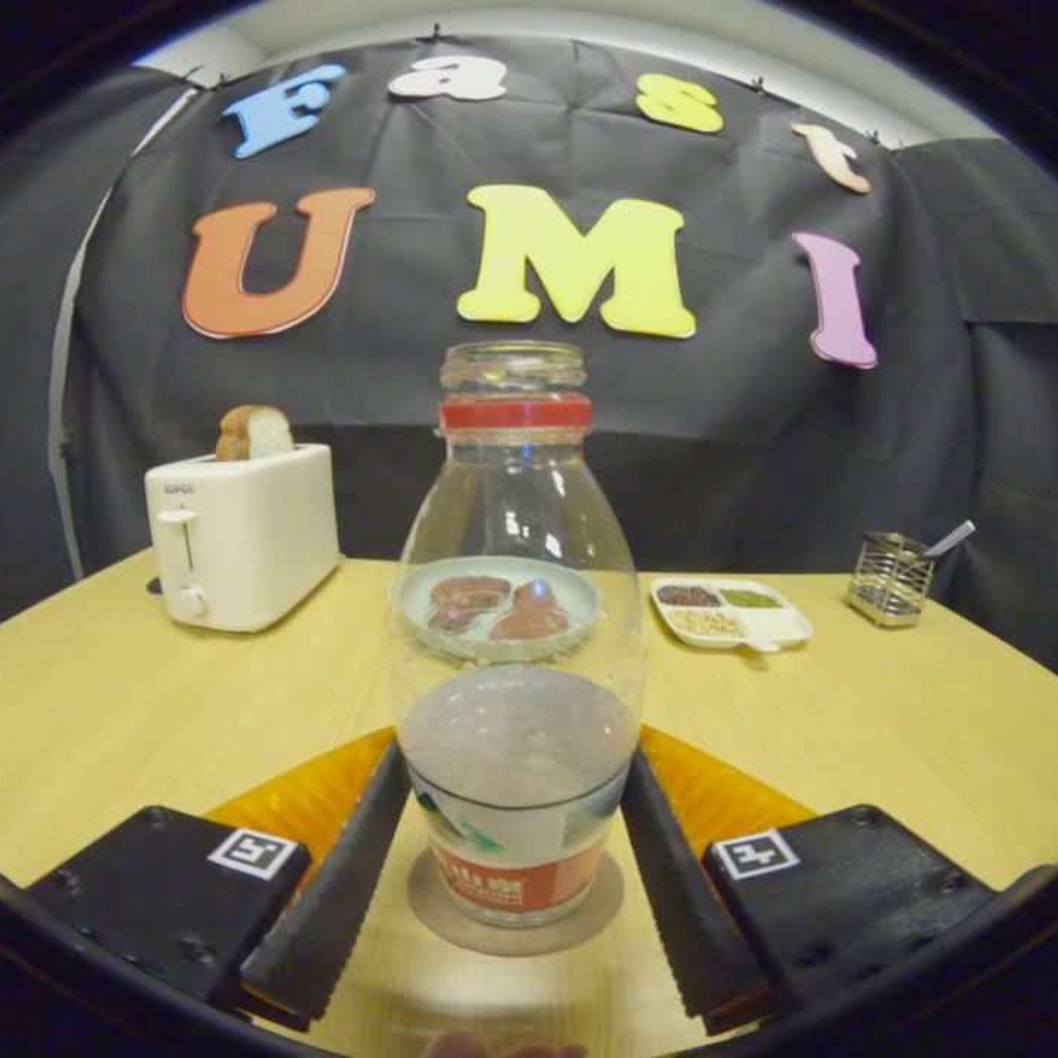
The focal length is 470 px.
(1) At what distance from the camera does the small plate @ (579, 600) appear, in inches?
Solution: 3.8 inches
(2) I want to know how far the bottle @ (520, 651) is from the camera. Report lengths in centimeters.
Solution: 9.3 centimeters
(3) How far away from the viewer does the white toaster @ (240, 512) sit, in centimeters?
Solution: 35.3 centimeters
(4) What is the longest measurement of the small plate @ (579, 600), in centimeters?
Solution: 4.4 centimeters
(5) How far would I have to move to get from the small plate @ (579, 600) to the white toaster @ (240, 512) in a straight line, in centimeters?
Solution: 35.6 centimeters
